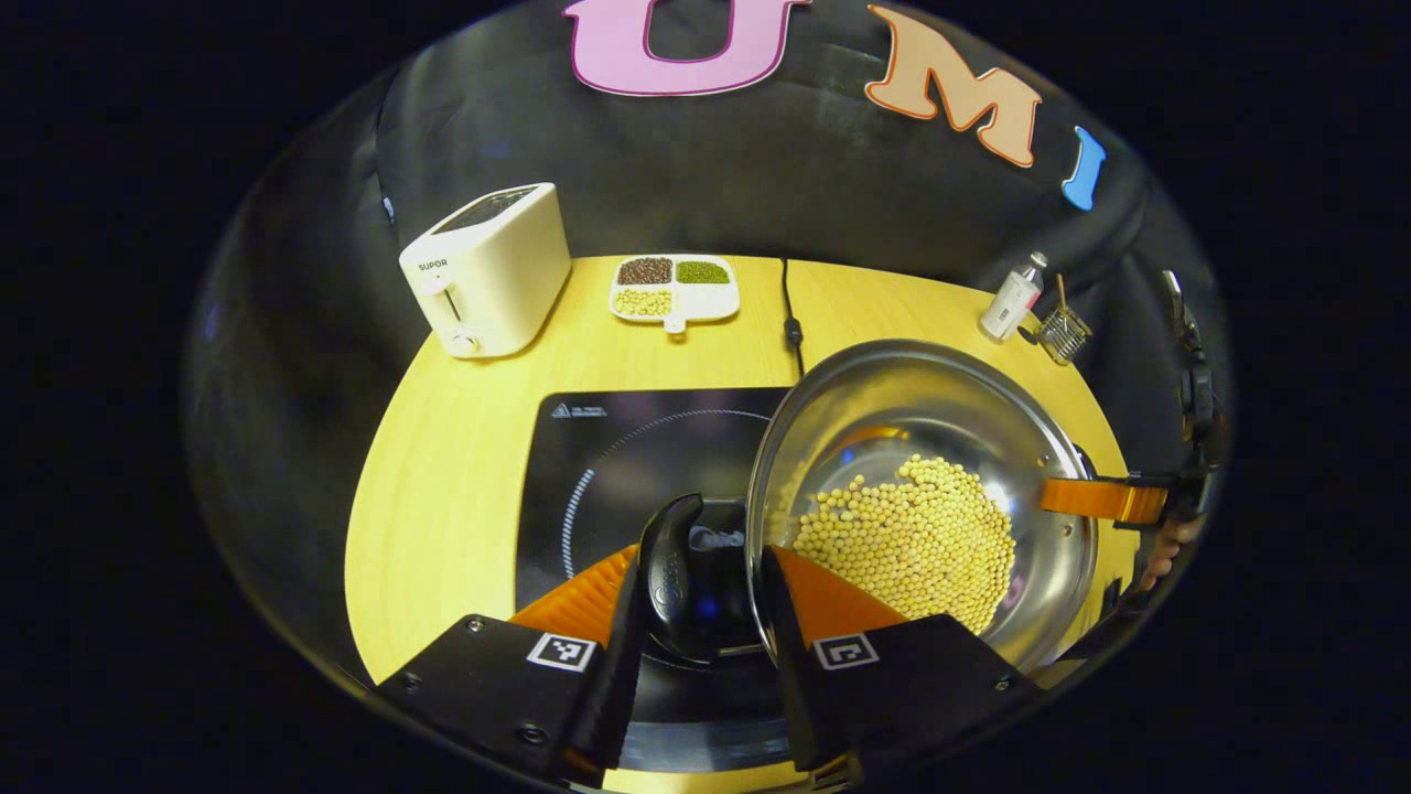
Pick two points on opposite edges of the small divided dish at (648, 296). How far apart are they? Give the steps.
Physical size ~ 15.5 cm
Edge pixels: (610, 293), (738, 293)
Size in pixels = 738 - 610 = 128 px
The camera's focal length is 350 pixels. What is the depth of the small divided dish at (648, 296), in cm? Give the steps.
Distance = focal length * physical size / size in pixels = 350 * 15.5 / 128 = 42.4 cm
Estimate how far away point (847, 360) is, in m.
0.183
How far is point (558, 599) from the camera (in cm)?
8.9
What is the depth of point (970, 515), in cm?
18.4
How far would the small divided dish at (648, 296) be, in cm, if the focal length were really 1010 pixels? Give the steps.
Distance = focal length * physical size / size in pixels = 1010 * 15.5 / 128 = 122.3 cm
